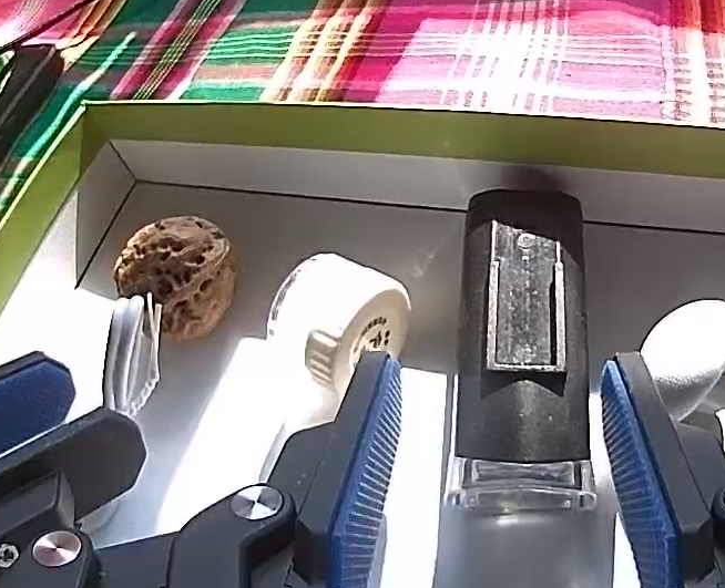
(1) Based on this photo, what's the distance between pixel x=1, y=143 and pixel x=657, y=289?
[1] 13.1 centimetres
[2] 7.1 centimetres
[3] 24.3 centimetres
Solution: [3] 24.3 centimetres
(2) Based on this photo, what's the distance between pixel x=581, y=18 and pixel x=200, y=387?
[1] 15.9 centimetres
[2] 25.0 centimetres
[3] 39.5 centimetres
Solution: [1] 15.9 centimetres
(3) Based on this photo, what's the distance between pixel x=297, y=577 and pixel x=23, y=241?
[1] 13.6 centimetres
[2] 45.9 centimetres
[3] 25.0 centimetres
[4] 84.4 centimetres
Solution: [1] 13.6 centimetres
(4) the depth at pixel x=200, y=387?
[1] 32.2 centimetres
[2] 16.5 centimetres
Solution: [2] 16.5 centimetres
(5) Compute the depth of pixel x=1, y=143 in camera coordinates.
[1] 36.9 centimetres
[2] 16.1 centimetres
[3] 10.7 centimetres
[4] 24.4 centimetres
Solution: [4] 24.4 centimetres
(6) For this image, determine the depth of pixel x=568, y=120.
[1] 20.1 centimetres
[2] 13.1 centimetres
Solution: [2] 13.1 centimetres
